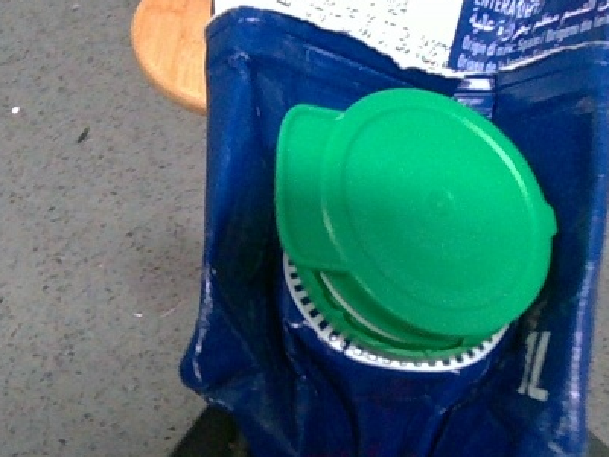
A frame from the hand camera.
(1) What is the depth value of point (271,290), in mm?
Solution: The scene depth at point (271,290) is 74 millimetres.
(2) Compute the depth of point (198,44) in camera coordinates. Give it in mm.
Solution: The distance between the lens and point (198,44) is 352 millimetres.
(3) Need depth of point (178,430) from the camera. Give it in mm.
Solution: Point (178,430) lies at roughly 246 millimetres from the camera.
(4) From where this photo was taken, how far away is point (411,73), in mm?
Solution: The z-distance from the camera to point (411,73) is 85 millimetres.
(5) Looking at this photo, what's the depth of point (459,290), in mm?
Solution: From where the picture was taken, point (459,290) is about 66 millimetres away.
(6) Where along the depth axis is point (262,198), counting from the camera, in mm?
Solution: Point (262,198) lies at roughly 74 millimetres from the camera.
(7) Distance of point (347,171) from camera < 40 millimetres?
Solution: No.
